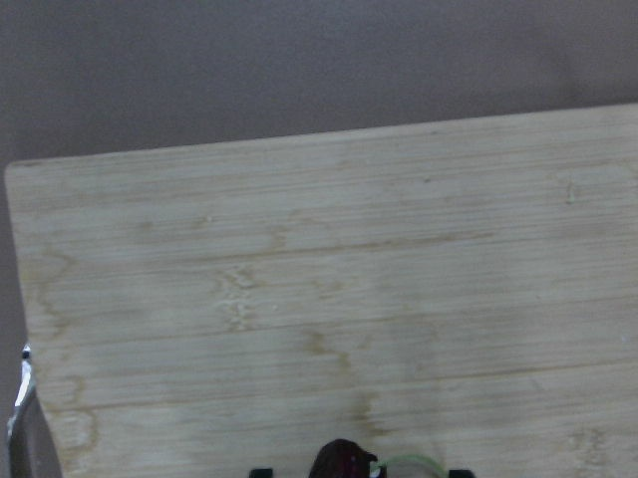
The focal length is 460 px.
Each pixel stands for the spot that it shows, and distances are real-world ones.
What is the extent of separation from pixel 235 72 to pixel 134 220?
0.211ft

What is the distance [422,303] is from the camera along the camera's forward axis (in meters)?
0.158

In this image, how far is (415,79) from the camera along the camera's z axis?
167 mm

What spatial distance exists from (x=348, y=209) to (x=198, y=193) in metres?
0.050

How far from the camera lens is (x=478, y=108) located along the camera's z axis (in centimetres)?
16.8

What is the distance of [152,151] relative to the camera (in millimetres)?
154

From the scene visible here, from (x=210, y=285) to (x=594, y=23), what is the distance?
0.166 meters

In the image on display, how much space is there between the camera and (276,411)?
160 millimetres

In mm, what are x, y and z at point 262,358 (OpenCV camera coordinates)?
(-20, 42, 159)

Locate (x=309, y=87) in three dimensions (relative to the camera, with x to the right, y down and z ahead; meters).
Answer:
(-0.004, -0.055, 0.168)

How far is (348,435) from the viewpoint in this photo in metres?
0.161

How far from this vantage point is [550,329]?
15.8 cm

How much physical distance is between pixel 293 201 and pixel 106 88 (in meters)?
0.082

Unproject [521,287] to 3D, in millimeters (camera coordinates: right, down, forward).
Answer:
(69, 17, 157)

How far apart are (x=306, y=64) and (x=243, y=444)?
0.449 ft

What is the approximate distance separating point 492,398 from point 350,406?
0.163 feet

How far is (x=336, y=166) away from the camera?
0.154m

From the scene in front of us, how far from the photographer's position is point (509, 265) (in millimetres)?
156
